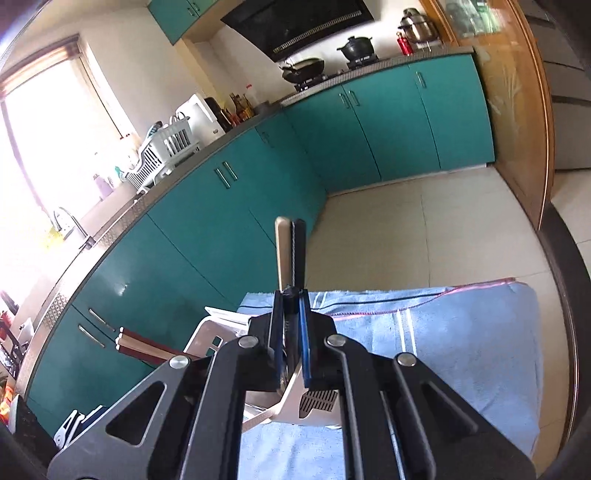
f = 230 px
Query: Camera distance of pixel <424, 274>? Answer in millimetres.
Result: 852 millimetres
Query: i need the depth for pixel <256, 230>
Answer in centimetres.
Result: 103.0 centimetres
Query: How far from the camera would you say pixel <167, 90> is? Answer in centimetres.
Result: 120.1 centimetres
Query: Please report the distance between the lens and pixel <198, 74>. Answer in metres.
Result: 1.366 metres
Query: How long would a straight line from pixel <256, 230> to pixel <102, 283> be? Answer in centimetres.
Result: 69.7 centimetres
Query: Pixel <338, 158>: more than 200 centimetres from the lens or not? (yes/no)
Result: no
